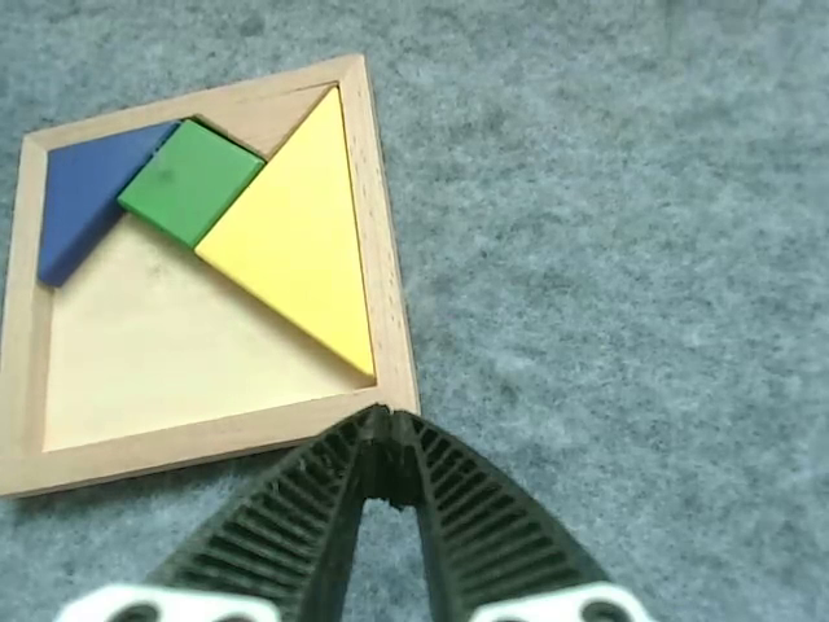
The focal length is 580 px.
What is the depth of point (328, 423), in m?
0.150
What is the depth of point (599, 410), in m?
0.149
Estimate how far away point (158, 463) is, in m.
0.153
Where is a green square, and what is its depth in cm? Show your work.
Pixel: (189, 179)
Endpoints: (154, 223), (226, 139)
Span in the image = sqrt((226 - 154)^2 + (223 - 139)^2) = 111 px
True span: about 3.4 cm
Distance from the camera = focal length * true span / span in the image = 580 * 3.4 / 111 = 17.8 cm
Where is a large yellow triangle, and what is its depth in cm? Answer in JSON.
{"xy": [301, 248], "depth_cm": 16.7}
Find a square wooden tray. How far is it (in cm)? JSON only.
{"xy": [395, 325], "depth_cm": 15.5}
